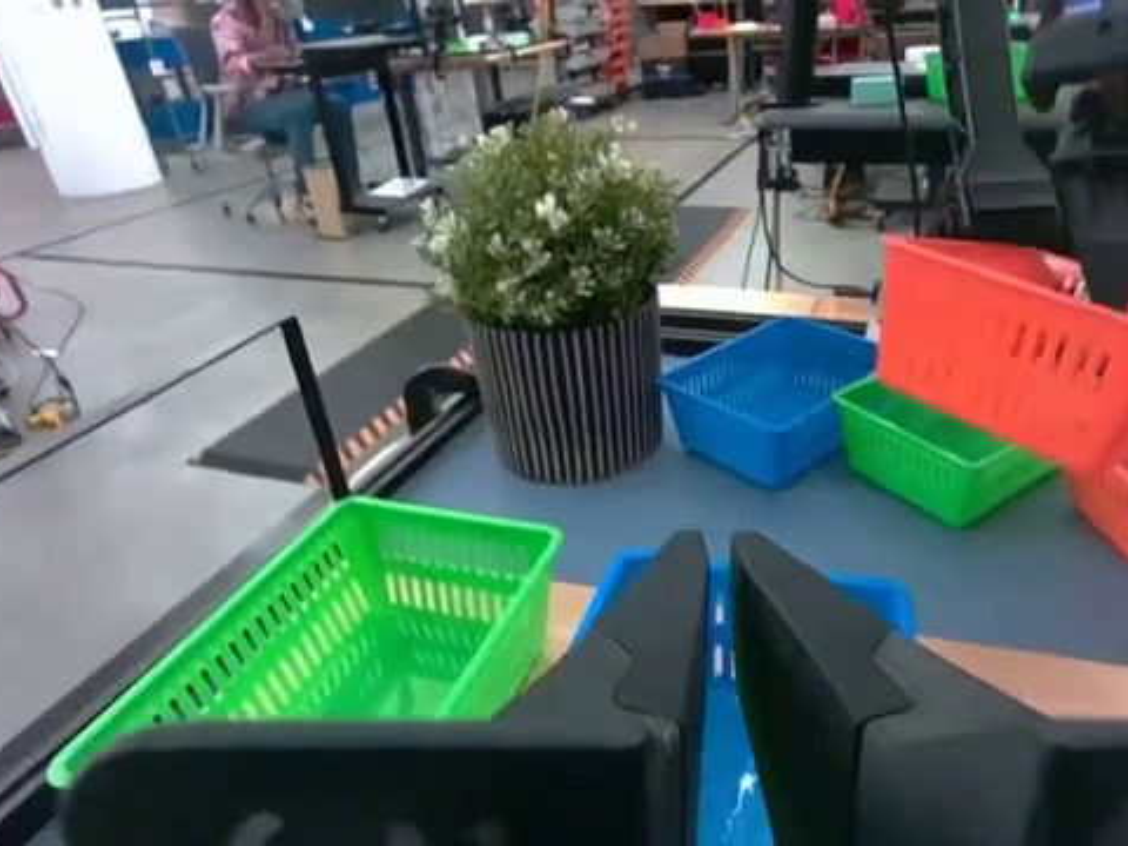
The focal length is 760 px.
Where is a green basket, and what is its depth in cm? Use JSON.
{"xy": [957, 471], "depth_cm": 43.2}
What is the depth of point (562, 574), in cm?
44.5
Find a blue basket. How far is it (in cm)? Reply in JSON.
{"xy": [753, 388], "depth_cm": 60.7}
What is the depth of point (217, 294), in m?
3.298
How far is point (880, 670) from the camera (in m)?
0.065
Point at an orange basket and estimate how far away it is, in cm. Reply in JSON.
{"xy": [962, 316], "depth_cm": 30.2}
